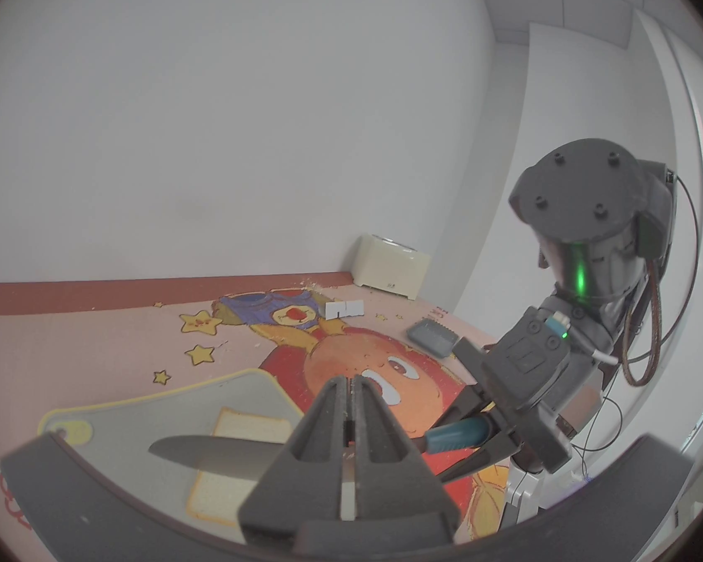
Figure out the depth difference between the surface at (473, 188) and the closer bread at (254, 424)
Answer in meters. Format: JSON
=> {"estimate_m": 1.052}
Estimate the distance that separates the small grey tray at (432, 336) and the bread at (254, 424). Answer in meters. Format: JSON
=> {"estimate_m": 0.441}
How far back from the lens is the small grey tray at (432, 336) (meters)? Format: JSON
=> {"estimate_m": 0.507}
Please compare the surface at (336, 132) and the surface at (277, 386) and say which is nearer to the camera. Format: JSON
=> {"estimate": "surface at (277, 386)"}
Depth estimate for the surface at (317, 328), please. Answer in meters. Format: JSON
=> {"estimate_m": 0.394}
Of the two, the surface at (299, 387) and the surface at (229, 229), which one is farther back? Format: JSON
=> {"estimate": "surface at (229, 229)"}
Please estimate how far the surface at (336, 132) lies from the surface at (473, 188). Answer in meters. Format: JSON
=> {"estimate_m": 1.131}
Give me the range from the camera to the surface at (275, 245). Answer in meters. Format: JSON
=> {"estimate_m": 0.511}
